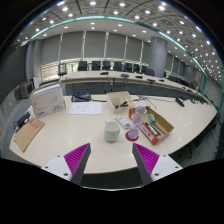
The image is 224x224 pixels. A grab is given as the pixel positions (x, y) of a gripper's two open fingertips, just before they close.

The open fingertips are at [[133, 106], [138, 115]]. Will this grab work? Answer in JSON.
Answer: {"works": false, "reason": "slips"}

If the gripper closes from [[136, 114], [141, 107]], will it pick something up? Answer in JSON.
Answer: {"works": true}

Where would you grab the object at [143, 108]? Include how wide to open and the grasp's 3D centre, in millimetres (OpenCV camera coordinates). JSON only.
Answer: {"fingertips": [[132, 110], [147, 110]], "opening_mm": 84, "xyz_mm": [139, -4, 418]}

